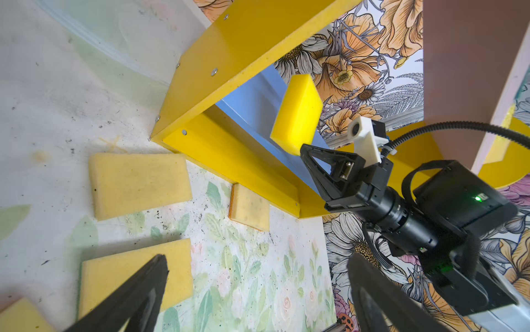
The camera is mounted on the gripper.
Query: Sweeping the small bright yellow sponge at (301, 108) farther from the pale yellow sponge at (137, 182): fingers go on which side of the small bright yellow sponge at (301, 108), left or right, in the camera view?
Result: left
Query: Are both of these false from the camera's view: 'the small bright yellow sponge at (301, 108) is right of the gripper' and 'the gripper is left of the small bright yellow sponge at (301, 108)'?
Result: no
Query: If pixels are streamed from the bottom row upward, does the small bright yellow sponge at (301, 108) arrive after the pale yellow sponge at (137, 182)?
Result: yes
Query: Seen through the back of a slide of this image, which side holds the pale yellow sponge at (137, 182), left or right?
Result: right
